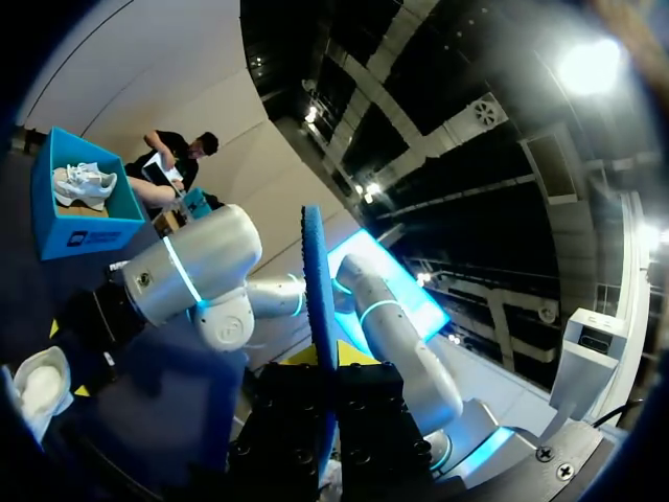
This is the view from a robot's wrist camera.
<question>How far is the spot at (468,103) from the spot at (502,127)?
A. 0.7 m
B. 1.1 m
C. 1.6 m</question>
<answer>A.</answer>
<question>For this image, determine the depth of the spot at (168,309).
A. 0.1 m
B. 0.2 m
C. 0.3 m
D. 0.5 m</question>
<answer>B.</answer>
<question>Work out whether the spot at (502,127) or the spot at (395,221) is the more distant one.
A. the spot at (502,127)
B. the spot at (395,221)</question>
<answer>B.</answer>
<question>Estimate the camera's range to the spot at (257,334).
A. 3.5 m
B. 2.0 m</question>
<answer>B.</answer>
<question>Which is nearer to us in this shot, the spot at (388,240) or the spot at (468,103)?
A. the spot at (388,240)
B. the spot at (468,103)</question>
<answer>B.</answer>
